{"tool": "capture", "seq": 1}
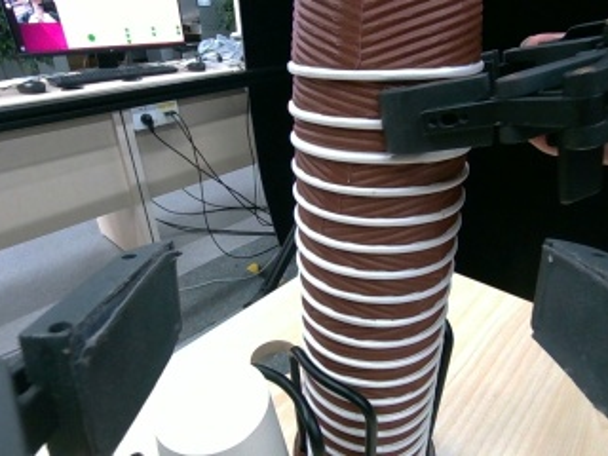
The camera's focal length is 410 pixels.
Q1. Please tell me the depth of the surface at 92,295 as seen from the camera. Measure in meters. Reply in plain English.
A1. About 0.073m from the camera.

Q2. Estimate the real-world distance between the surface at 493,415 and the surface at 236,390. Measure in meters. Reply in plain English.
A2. Somewhere around 0.251m.

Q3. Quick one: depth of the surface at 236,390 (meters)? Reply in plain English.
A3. I'd estimate 0.200m.

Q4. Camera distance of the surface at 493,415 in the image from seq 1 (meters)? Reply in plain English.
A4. Its depth is about 0.340m.

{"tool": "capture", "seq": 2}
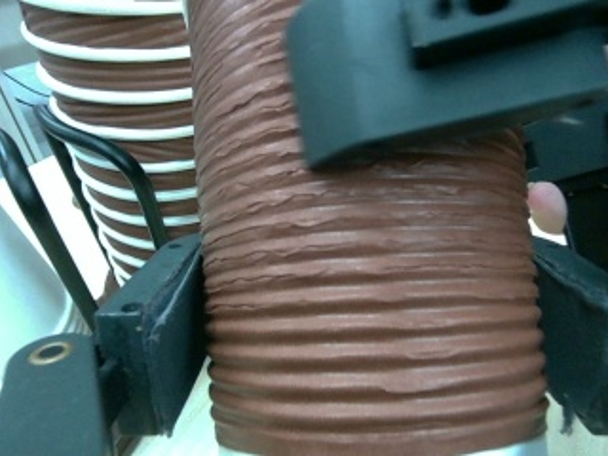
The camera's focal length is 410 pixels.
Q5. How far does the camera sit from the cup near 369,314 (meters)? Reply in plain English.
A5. Roughly 0.059m.

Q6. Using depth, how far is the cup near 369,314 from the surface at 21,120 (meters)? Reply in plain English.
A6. That's roughly 1.723m.

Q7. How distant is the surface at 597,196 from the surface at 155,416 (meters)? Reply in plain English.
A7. Estimated: 0.133m.

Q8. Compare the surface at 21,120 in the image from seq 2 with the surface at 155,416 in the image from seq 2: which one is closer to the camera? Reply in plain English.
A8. The surface at 155,416 in the image from seq 2, I think.

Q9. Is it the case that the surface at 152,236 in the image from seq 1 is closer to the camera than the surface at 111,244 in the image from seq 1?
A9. Yep

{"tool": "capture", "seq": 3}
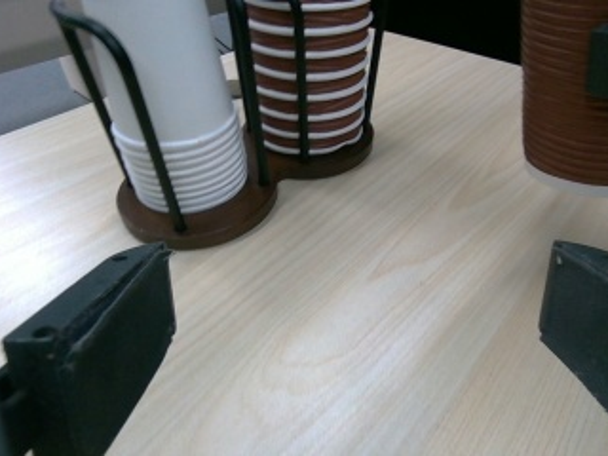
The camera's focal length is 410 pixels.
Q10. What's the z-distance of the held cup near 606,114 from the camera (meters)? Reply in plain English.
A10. The camera is 0.152m from the held cup near 606,114.

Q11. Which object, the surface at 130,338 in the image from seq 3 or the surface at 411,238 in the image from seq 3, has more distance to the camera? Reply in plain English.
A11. The surface at 411,238 in the image from seq 3.

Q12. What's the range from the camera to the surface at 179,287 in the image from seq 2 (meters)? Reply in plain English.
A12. It's about 0.077m away.

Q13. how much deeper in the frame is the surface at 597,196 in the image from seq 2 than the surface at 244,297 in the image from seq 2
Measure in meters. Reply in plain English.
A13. Something like 0.053m.

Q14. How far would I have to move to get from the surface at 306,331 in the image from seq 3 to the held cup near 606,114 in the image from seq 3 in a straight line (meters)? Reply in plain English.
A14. I get 0.161m.

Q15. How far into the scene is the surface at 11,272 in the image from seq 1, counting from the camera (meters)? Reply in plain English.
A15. The surface at 11,272 in the image from seq 1 sits about 1.824m away.

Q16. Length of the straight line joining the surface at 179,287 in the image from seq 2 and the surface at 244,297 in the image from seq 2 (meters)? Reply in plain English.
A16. Somewhere around 0.015m.

